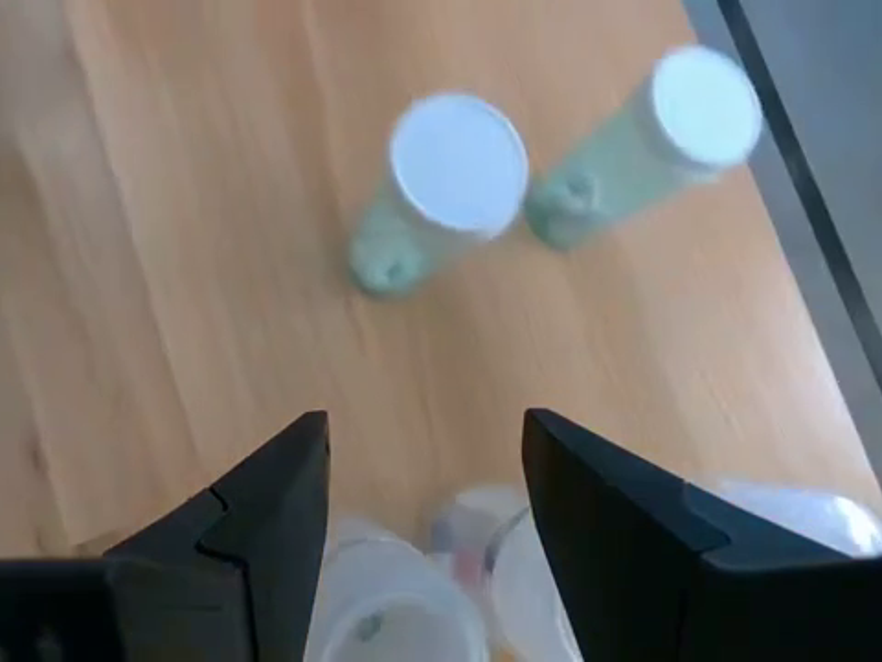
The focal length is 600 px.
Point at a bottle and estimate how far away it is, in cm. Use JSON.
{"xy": [680, 135], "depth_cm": 11.6}
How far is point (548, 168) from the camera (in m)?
0.182
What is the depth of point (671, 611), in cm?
6.2
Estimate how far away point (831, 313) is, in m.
1.467
